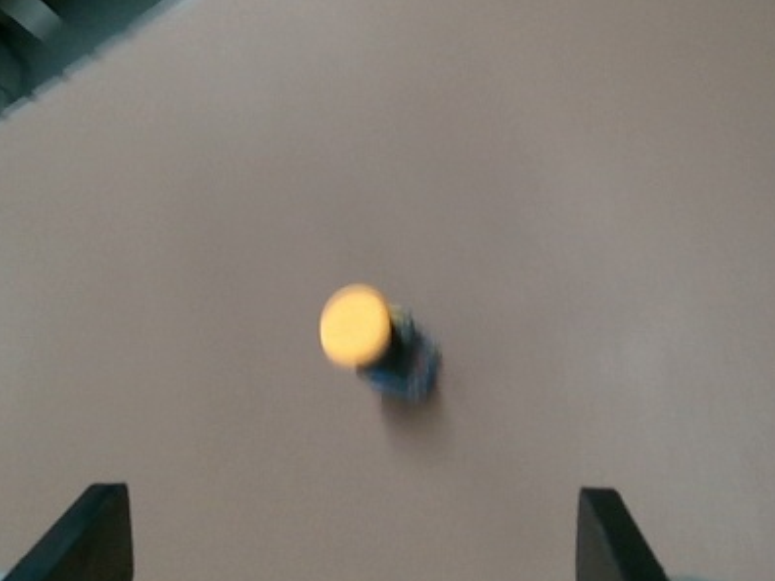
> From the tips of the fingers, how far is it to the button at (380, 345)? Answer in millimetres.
208 millimetres away.
